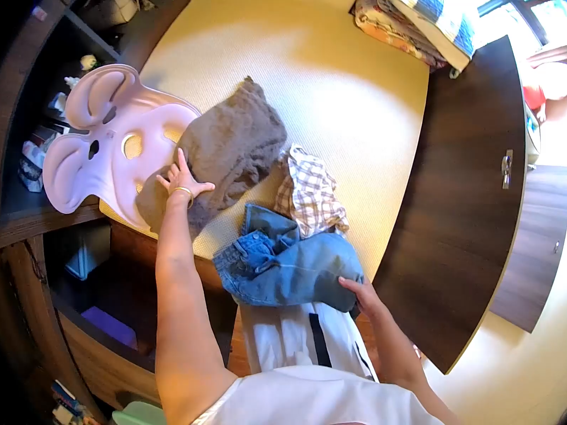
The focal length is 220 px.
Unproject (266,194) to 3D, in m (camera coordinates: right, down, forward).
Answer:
(-0.049, -0.051, 0.630)

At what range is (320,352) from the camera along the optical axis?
0.47m

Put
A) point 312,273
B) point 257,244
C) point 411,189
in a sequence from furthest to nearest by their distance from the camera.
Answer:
point 411,189 → point 257,244 → point 312,273

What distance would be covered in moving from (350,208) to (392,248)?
0.702ft

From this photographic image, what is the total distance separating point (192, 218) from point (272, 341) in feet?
1.41

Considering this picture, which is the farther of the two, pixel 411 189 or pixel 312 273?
pixel 411 189

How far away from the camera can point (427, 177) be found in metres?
0.61

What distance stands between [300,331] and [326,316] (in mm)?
151

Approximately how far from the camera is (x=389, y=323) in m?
0.39

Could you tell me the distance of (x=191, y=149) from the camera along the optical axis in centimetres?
54.7

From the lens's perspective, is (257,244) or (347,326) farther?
(347,326)

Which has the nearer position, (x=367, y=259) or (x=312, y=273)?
(x=312, y=273)

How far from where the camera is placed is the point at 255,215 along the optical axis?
599mm

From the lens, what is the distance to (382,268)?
2.253ft

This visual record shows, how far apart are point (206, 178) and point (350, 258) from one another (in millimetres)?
429

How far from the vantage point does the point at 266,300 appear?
544 mm

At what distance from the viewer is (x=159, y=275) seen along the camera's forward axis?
29.3 centimetres

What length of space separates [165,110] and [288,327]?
762 mm

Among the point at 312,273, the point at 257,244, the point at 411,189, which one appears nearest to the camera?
the point at 312,273

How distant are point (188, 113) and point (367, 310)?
712mm

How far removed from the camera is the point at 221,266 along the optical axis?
0.60 m

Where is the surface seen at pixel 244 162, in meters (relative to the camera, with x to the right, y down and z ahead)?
(-0.107, -0.136, 0.580)

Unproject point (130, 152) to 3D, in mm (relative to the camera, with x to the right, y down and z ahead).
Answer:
(-501, -188, 559)
